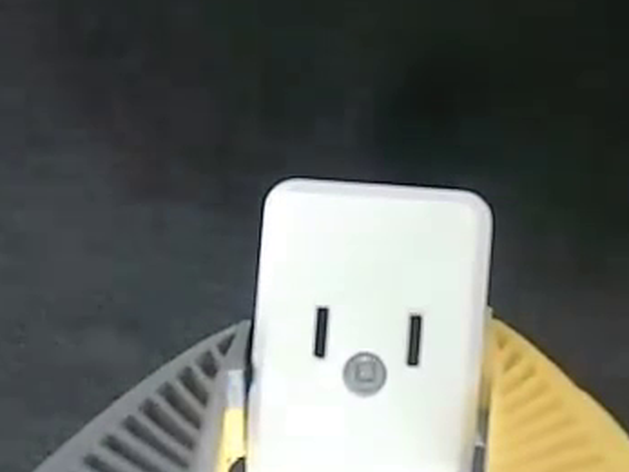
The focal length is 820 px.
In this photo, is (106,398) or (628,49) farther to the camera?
(106,398)

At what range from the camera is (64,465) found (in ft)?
0.31

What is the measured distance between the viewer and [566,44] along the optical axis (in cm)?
13.6

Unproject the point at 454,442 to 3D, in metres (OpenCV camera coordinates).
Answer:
(0.020, 0.029, 0.117)

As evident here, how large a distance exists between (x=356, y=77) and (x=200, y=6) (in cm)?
2.9

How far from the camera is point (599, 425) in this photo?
0.10 meters

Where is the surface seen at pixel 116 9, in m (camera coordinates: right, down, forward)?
(-0.034, -0.039, 0.142)

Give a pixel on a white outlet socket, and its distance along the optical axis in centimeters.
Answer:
(372,251), 11.7 centimeters

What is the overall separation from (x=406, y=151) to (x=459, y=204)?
0.03m

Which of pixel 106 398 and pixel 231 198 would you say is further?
pixel 106 398

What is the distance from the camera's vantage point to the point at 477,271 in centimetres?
11.6

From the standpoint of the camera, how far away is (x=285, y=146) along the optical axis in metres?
0.15

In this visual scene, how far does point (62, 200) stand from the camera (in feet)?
0.52

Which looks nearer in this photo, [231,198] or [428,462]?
[428,462]

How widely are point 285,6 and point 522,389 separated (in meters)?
0.07

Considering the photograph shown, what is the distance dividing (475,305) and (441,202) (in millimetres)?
15

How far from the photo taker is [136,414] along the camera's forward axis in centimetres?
10.6

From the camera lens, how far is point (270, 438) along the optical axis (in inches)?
4.71
